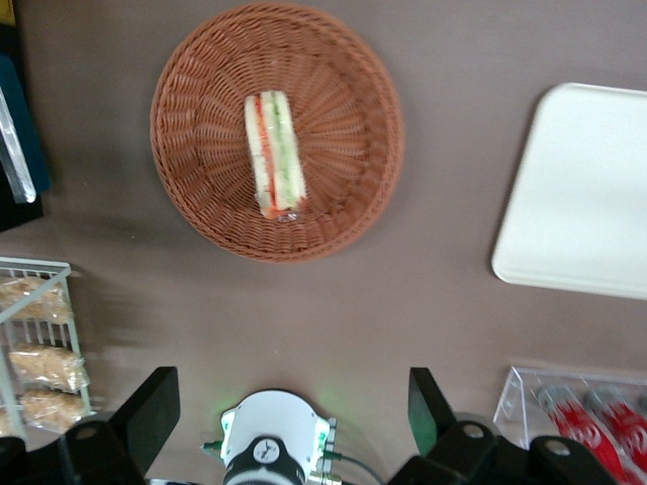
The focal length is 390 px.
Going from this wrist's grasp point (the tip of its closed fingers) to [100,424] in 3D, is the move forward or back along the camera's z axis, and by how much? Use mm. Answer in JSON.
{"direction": "back", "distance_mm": 54}

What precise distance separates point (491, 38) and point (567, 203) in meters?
0.235

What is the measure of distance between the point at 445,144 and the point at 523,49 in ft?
0.443

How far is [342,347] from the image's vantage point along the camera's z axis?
629 millimetres

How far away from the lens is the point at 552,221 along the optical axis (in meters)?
0.531

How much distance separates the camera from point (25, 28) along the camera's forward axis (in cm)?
46.8

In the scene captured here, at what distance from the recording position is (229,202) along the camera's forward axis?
0.528 metres

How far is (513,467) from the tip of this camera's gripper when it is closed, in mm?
89

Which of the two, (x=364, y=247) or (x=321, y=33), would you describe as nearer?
(x=321, y=33)

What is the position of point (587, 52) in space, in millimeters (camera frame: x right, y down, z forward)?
(304, -228, 453)

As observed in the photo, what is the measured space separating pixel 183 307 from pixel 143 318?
0.073 metres

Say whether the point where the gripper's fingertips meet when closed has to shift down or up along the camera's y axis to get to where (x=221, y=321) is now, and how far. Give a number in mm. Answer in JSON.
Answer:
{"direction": "down", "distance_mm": 65}

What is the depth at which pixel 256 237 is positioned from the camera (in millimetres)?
522

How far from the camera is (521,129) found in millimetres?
489

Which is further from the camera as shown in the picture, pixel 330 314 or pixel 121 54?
pixel 330 314

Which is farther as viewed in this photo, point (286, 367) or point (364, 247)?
point (286, 367)

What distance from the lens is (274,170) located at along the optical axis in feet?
1.372

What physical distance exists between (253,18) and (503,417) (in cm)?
70.3

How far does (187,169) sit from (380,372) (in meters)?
0.431

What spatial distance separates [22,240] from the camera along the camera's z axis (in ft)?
1.898

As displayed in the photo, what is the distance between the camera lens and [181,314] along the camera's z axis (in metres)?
0.618

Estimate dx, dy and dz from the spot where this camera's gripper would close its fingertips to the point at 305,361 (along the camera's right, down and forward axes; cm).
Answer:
(-2.1, 13.4, 48.0)

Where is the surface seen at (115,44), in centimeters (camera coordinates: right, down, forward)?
(-25.5, -24.6, 47.1)

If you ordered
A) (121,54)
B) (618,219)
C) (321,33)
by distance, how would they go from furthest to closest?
(618,219)
(121,54)
(321,33)

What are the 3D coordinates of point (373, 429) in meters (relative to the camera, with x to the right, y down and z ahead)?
(0.084, 0.324, 0.695)

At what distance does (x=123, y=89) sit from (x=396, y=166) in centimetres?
35.4

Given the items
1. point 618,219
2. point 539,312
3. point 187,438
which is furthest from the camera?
point 187,438
